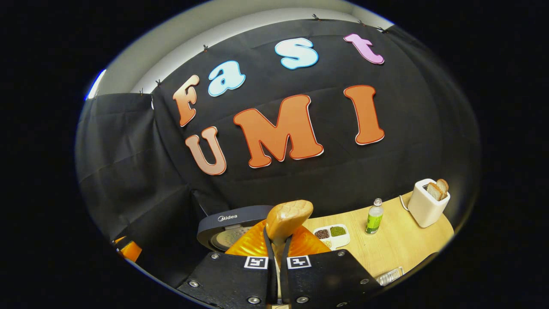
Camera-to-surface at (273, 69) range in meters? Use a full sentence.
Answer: Seen from the camera, the surface at (273, 69) lies at a depth of 0.523 meters.
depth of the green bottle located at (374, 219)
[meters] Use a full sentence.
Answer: The camera is separated from the green bottle located at (374, 219) by 0.361 meters.
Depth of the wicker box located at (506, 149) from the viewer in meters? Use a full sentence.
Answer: I don't see any wicker box in this image.
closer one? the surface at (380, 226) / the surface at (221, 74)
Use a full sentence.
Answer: Weighing the surface at (380, 226) against the surface at (221, 74) for camera distance, the nearer is the surface at (380, 226).
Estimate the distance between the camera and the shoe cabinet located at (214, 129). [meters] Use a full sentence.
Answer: No shoe cabinet in view, so I can't say.
